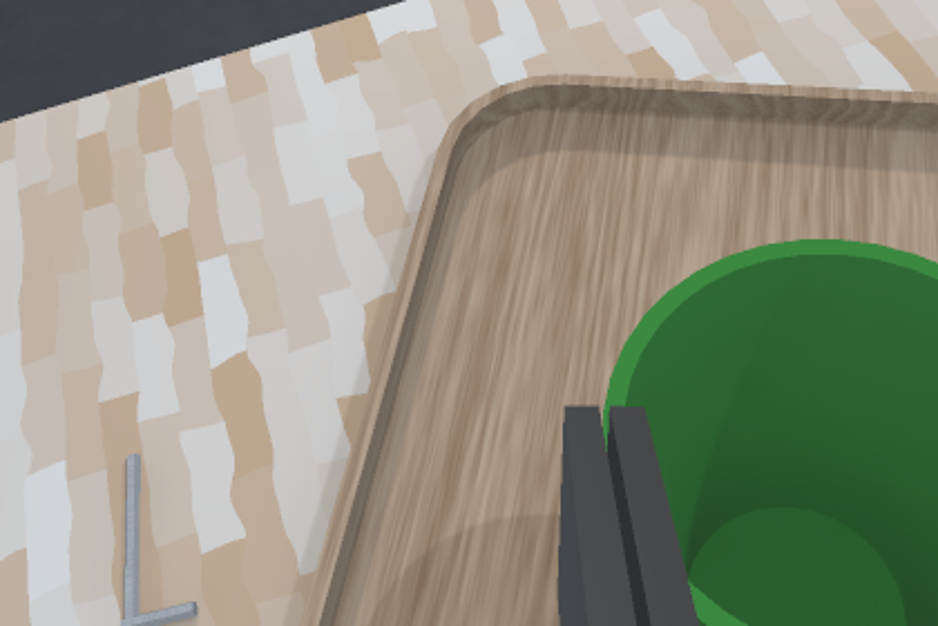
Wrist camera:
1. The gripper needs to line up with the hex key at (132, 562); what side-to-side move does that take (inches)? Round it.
4 inches to the left
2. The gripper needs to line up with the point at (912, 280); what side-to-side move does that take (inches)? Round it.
2 inches to the right
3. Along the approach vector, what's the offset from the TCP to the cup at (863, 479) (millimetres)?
94 millimetres
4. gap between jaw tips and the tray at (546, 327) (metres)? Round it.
0.16 metres
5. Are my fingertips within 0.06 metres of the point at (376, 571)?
no
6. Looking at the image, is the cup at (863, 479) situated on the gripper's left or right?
right
